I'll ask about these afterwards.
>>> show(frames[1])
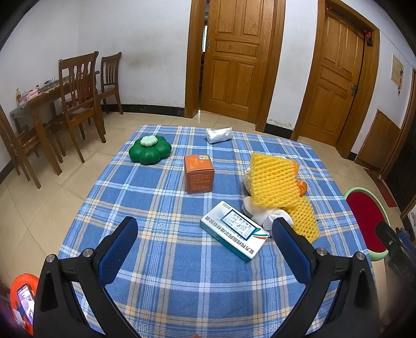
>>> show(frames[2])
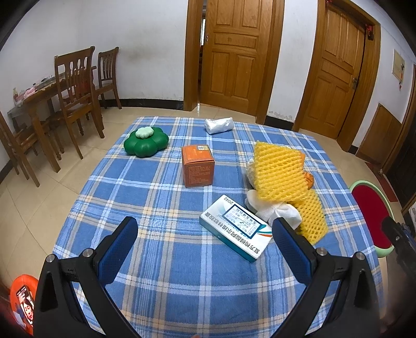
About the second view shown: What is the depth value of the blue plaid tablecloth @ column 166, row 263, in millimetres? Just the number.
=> 163
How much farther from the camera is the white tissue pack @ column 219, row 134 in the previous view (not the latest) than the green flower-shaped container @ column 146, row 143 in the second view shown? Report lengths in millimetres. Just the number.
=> 108
